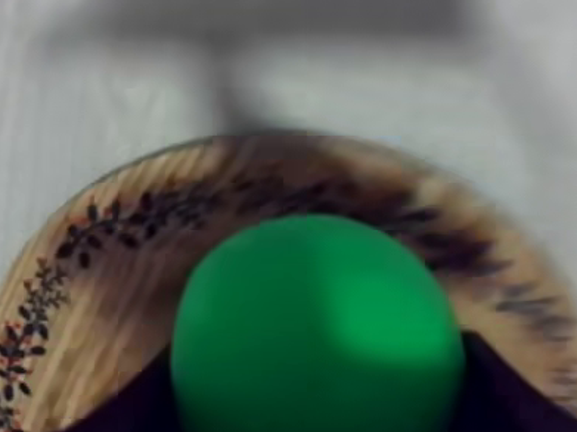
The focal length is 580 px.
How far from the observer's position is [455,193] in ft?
0.693

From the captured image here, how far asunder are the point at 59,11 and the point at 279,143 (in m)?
0.114

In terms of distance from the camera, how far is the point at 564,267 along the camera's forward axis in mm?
221

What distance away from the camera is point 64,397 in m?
0.239

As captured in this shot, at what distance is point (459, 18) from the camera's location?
21.2 centimetres

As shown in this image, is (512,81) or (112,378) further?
(112,378)

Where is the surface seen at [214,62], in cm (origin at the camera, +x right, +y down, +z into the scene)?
(-3.0, -6.1, 22.1)

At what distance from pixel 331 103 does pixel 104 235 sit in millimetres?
105

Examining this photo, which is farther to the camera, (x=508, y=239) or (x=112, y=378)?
(x=112, y=378)

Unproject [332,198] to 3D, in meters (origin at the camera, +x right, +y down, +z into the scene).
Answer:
(0.017, -0.007, 0.217)

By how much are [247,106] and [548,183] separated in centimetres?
12.5

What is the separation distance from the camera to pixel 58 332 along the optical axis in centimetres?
23.4

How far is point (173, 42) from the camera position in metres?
0.221

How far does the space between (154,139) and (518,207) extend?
0.150 meters

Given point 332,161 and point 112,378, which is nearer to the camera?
point 332,161

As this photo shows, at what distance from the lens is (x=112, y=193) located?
0.732 ft

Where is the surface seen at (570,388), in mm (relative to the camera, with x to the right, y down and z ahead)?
(119, 74, 215)

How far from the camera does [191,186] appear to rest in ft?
0.724

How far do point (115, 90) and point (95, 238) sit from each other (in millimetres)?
61

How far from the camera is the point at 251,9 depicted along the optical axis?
0.217 m

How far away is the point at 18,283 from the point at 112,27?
0.381 feet
